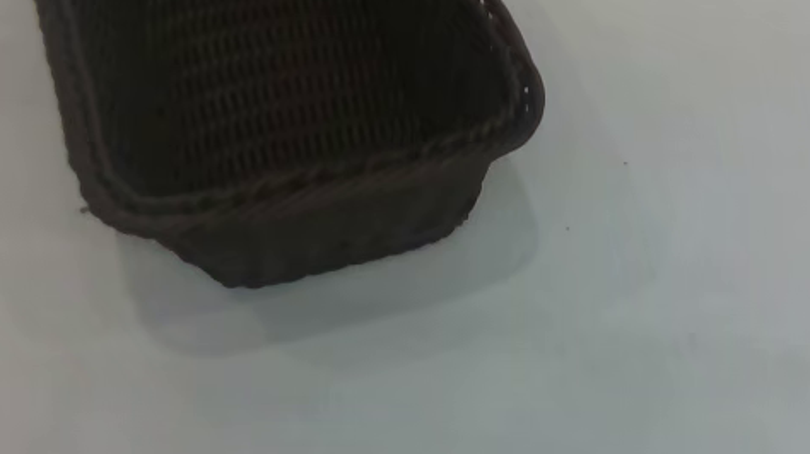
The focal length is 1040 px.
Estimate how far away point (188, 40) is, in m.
0.576
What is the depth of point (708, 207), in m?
0.562
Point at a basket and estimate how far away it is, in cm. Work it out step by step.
Location: (327, 226)
Edges: (60, 119), (540, 119)
Apparent span = 540 - 60 = 480 px
Real span: about 19.6 cm
Depth = focal length * real span / apparent span = 1040 * 19.6 / 480 = 42.5 cm
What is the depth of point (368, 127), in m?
0.557
